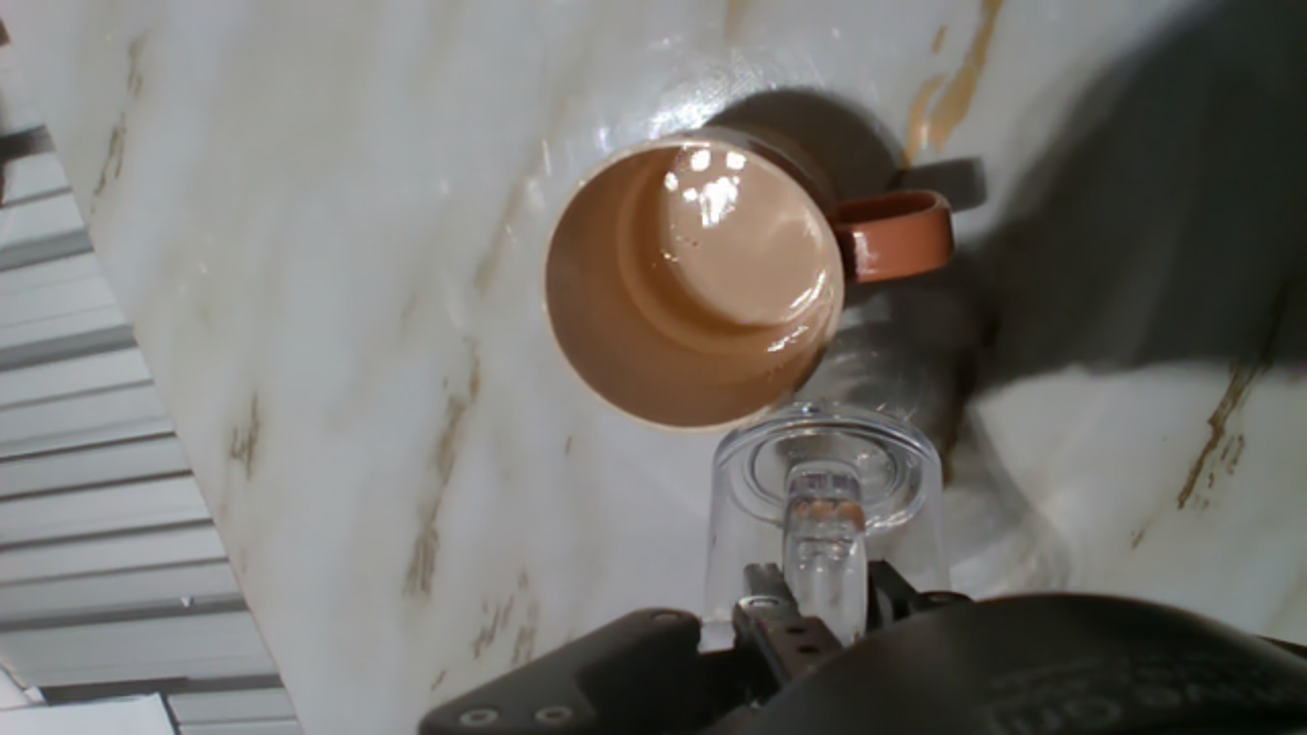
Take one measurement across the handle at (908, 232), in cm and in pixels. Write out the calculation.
True size ≈ 3.2 cm
Edge pixels: (841, 246), (951, 224)
Apparent size = √((951 − 841)² + (246 − 224)²) = 112 px
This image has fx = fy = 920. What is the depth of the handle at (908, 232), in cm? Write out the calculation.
Distance = focal length × true size ÷ apparent size = 920 × 3.2 ÷ 112 = 26.3 cm
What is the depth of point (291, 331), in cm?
39.8
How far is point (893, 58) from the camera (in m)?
0.32
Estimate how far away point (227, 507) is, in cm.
43.5
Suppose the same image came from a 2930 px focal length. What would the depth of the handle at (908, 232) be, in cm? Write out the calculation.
Distance = focal length × true size ÷ apparent size = 2930 × 3.2 ÷ 112 = 83.7 cm
